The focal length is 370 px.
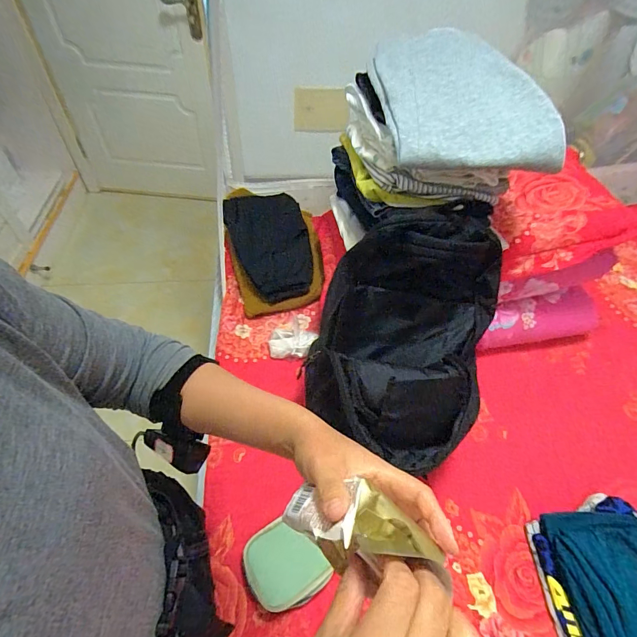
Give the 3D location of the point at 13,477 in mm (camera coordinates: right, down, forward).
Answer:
(-168, 87, 204)

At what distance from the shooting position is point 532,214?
807mm

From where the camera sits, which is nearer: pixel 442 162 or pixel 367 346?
pixel 442 162

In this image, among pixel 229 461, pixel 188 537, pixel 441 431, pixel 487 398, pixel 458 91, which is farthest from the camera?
pixel 487 398

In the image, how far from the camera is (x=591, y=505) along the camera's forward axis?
0.74 m

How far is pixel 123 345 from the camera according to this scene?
351 mm

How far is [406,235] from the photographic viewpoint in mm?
664

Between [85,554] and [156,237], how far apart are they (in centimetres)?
201.5

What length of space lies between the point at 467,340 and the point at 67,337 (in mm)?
694

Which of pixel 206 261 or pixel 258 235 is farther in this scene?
pixel 206 261

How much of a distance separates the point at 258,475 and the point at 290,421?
504mm

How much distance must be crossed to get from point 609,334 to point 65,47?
7.745 ft

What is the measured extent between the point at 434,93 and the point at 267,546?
85.2cm

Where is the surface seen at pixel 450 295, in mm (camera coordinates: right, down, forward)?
(267, -47, 745)

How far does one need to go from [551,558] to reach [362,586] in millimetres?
661

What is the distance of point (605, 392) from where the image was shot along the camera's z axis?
35.89 inches

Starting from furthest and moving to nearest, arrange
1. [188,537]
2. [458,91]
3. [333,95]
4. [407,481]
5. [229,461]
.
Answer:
1. [333,95]
2. [229,461]
3. [458,91]
4. [188,537]
5. [407,481]

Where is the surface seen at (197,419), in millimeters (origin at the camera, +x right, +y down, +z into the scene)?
(-118, 98, 362)

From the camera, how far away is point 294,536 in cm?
65.2

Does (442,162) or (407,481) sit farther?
(442,162)

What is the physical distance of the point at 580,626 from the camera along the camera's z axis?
0.61 m

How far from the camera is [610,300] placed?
1.08 meters

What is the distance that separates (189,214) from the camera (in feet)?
6.75
